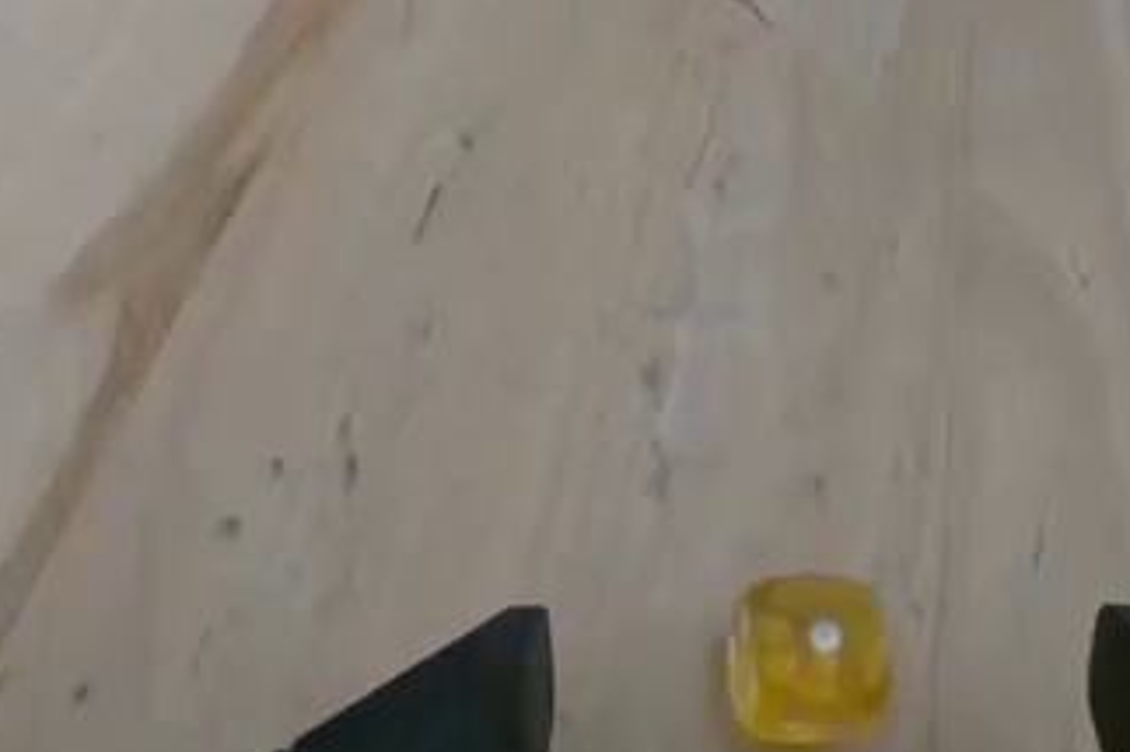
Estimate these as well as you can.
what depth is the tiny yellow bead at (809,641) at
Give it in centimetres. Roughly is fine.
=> It's 11 centimetres away.
